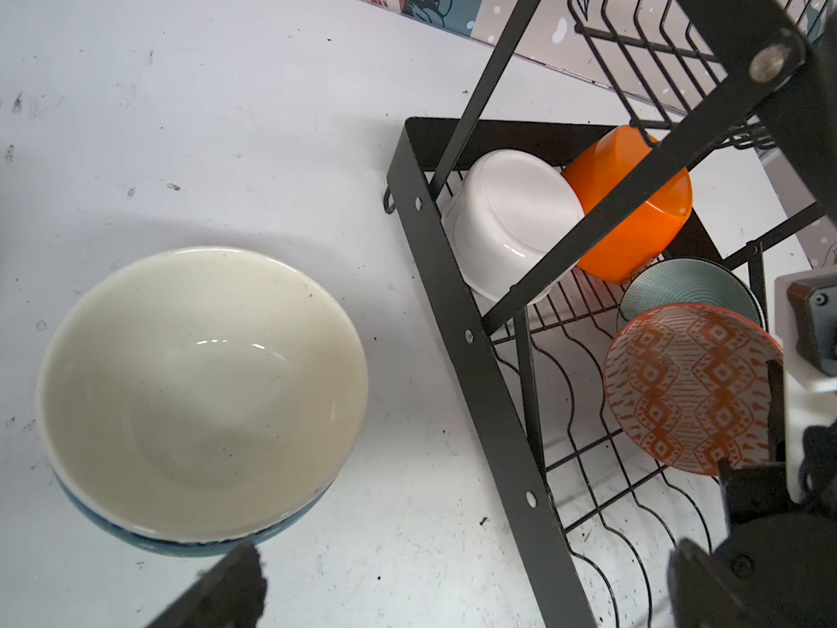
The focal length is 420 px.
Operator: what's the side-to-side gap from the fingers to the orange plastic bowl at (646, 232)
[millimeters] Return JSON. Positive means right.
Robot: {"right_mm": 154}
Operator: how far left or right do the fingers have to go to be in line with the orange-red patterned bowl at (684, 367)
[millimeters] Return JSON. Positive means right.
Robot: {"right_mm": 156}
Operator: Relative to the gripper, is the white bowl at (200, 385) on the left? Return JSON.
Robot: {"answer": true}
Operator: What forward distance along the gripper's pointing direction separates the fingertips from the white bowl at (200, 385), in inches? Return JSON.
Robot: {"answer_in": 4.5}
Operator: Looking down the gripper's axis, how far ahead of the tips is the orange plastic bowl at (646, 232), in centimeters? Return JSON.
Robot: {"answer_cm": 27.3}
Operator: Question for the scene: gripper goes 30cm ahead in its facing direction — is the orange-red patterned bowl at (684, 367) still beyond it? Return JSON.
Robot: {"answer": false}
